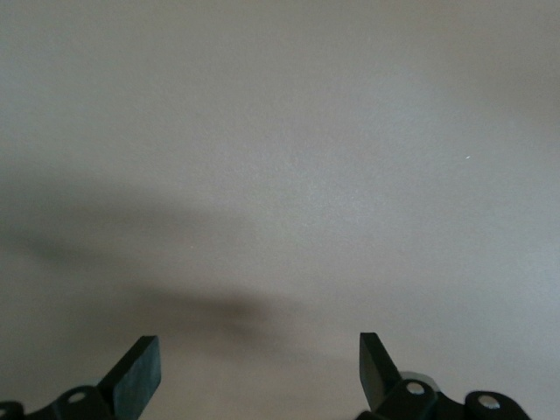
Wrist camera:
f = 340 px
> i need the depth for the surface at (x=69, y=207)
19 centimeters.
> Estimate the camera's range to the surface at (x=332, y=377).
24 centimeters.
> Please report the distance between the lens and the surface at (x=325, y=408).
24 centimeters.
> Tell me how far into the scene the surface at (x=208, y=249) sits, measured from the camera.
21 centimeters.
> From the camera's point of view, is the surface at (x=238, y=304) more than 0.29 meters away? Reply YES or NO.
NO.
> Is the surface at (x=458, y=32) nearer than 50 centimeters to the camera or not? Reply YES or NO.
YES.
